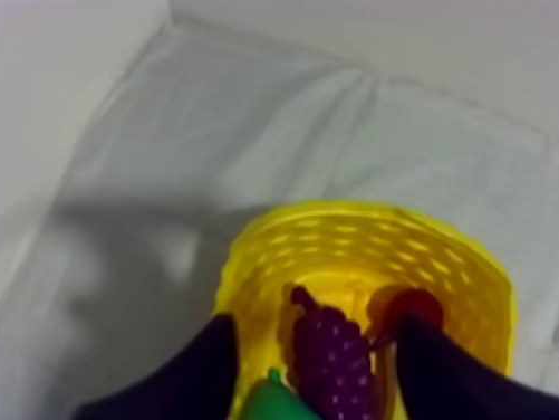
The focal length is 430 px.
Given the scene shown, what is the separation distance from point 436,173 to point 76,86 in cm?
38.4

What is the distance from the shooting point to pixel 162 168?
422 mm

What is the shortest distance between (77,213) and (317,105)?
27.3cm

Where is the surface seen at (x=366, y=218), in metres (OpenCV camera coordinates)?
(0.059, 0.006, 0.292)

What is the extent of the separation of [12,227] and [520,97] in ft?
1.84

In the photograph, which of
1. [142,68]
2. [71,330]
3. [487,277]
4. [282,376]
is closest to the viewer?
[487,277]

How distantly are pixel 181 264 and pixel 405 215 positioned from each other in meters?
0.21

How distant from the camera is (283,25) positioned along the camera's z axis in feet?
1.55

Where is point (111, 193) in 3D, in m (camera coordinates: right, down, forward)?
(-0.170, -0.016, 0.412)

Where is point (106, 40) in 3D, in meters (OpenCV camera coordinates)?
(-0.192, -0.185, 0.422)

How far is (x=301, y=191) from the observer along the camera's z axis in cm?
40.8

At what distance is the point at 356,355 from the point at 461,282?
0.10 m

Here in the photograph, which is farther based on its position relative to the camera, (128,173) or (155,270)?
(128,173)

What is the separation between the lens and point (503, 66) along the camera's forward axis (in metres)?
0.40

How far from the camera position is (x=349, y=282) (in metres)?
0.36

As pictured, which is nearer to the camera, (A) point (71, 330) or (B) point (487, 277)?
(B) point (487, 277)

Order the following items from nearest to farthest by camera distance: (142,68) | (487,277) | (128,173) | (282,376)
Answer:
(487,277)
(282,376)
(128,173)
(142,68)

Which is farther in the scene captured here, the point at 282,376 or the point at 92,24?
the point at 92,24

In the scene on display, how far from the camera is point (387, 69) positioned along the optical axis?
1.517 feet

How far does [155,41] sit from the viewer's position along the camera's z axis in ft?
1.59

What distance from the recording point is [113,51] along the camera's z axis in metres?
0.44

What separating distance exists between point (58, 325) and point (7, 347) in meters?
0.07

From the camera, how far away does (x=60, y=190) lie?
16.25 inches
